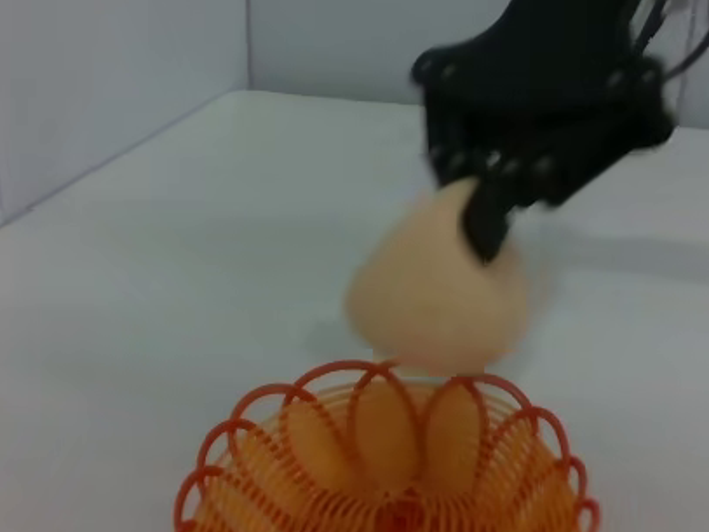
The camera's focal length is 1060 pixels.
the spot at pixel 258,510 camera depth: 40.5 cm
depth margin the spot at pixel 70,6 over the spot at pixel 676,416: 21.1 cm
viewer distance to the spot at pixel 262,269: 64.4 cm
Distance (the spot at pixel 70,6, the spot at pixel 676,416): 47.3 cm
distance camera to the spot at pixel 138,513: 43.6 cm
